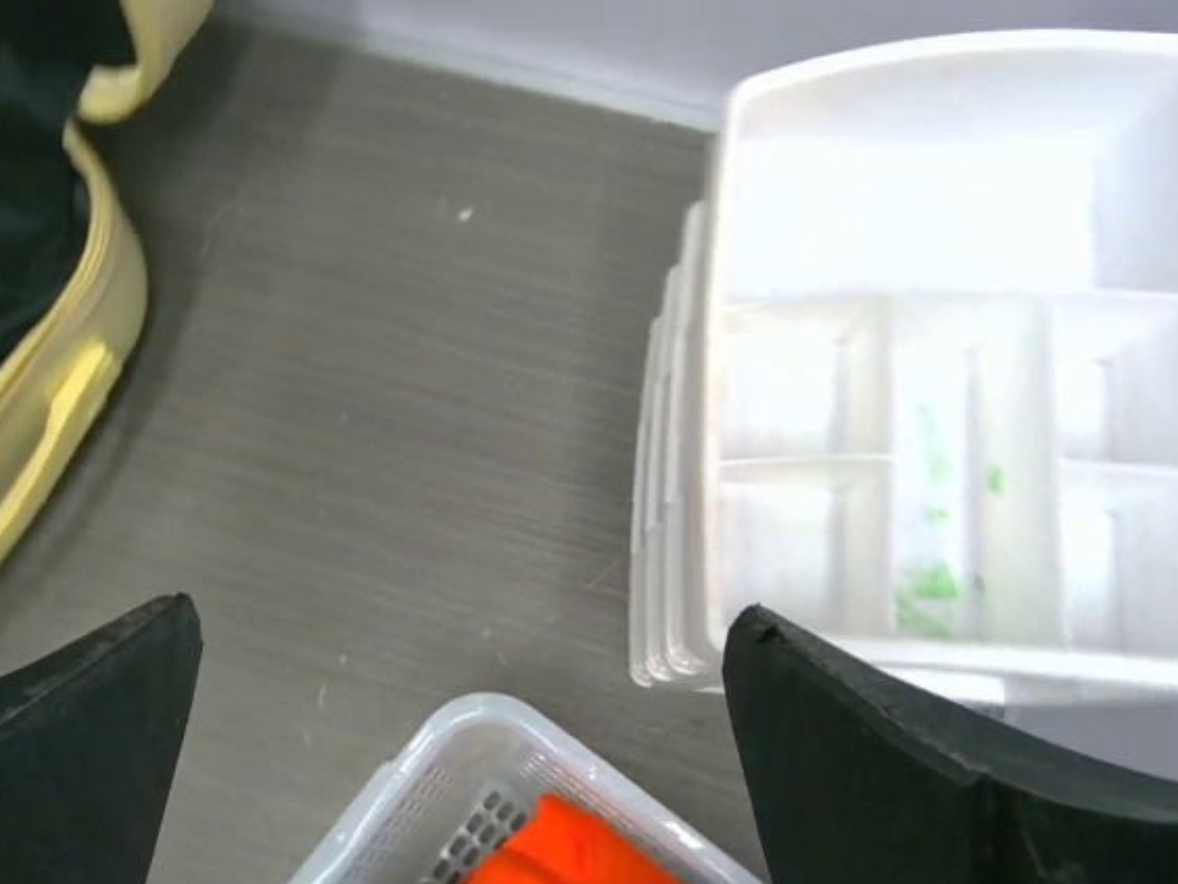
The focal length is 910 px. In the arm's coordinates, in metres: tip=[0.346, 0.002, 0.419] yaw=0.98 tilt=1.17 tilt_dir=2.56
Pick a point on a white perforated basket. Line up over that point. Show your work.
White perforated basket: at (445, 799)
Going straight down, the gripper lands at: (483, 732)
Offset right in the image ≈ -0.021 m
Offset up in the image ≈ -0.031 m
Image right, in the arm's axes = (cos(yaw), sin(yaw)) = (cos(0.98), sin(0.98)) = (0.557, 0.830)
Image up, in the arm's axes = (-sin(yaw), cos(yaw)) = (-0.830, 0.557)
Move = offset right * image right + offset up * image up = -0.021 * (0.557, 0.830) + (-0.031) * (-0.830, 0.557) = (0.014, -0.035) m
New position = tip + move = (0.346, 0.002) + (0.014, -0.035) = (0.360, -0.033) m
Length of the move = sqrt(0.014^2 + (-0.035)^2) = 0.038 m
Lined up already (within 0.02 m)? 0.038 >= 0.02, so no
